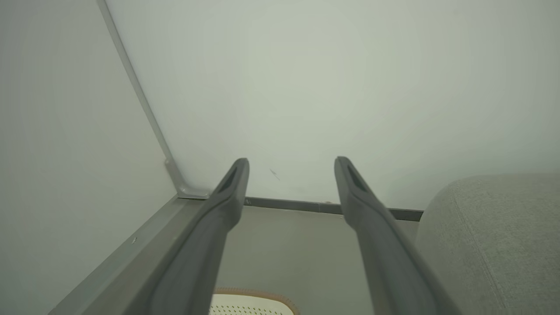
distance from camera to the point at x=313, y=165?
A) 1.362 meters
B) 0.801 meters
B) 0.801 meters
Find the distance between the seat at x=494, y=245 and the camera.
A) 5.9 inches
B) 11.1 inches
B) 11.1 inches
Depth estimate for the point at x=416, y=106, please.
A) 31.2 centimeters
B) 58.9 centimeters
B) 58.9 centimeters
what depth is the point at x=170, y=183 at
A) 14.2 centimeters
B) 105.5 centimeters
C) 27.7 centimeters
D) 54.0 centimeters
B) 105.5 centimeters
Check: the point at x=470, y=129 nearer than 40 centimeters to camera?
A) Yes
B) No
B) No
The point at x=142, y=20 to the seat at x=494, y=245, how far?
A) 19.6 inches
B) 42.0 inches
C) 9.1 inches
B) 42.0 inches
